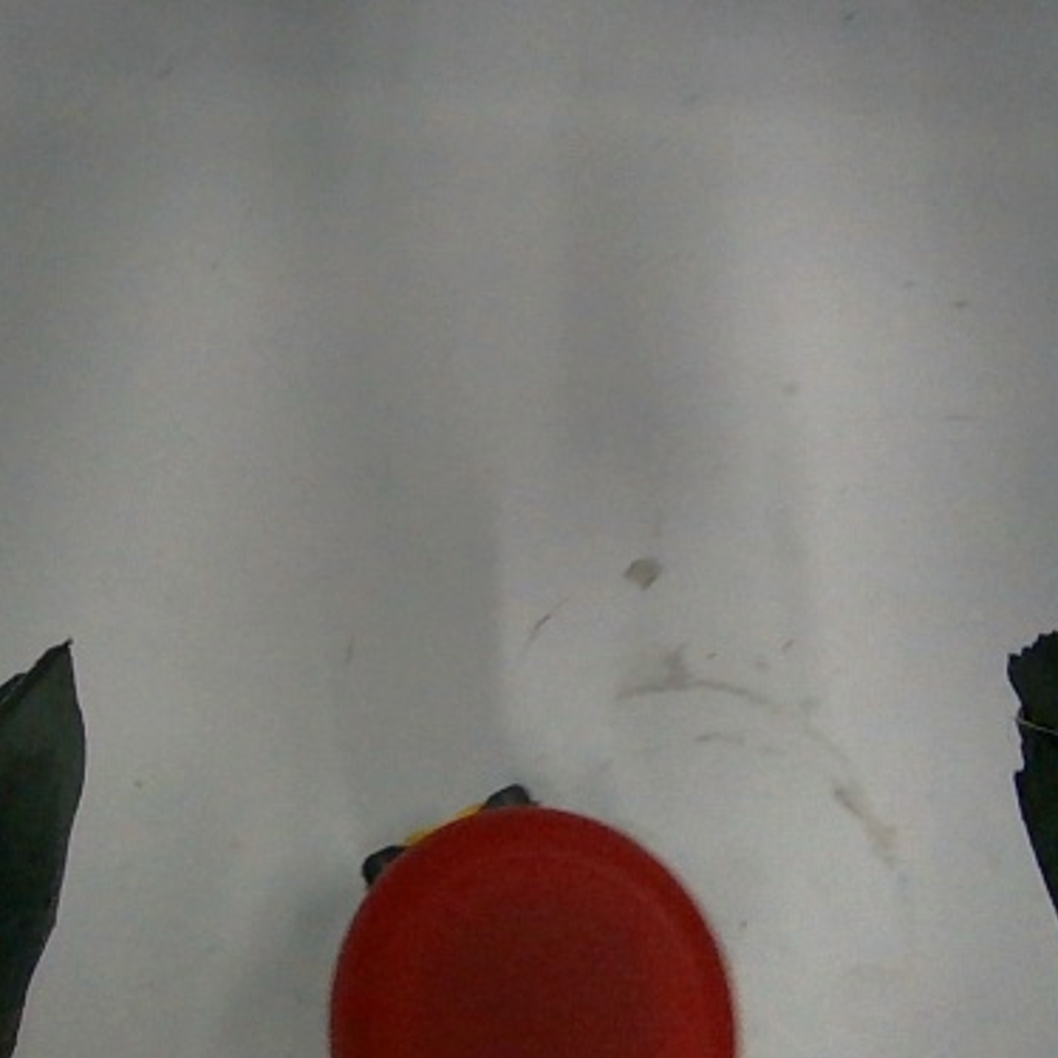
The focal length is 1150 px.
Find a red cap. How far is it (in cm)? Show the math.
Position in the image: (536, 966)
Edges: (340, 949), (719, 949)
Size in pixels = 719 - 340 = 379 px
True size ≈ 3.5 cm
Distance = focal length · true size / size in pixels = 1150 · 3.5 / 379 = 10.6 cm
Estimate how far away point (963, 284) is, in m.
0.211
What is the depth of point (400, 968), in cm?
10.6
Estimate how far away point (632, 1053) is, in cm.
10.4
